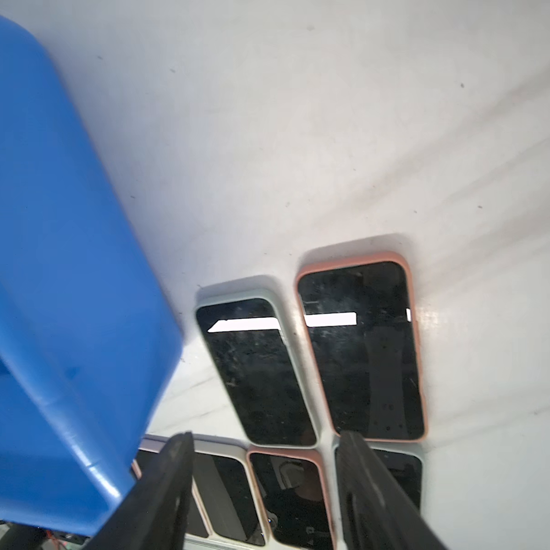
Ignoring left-right and up-down, how far ahead of the fingers along the gripper's axis is the phone seen at (355, 294), in centimetres?
Answer:
Close to 11.3cm.
What's the horizontal offset of the phone seen at (355, 294) from the tool tip in this view, in centimetres?
Answer:
My estimate is 5.6cm right.
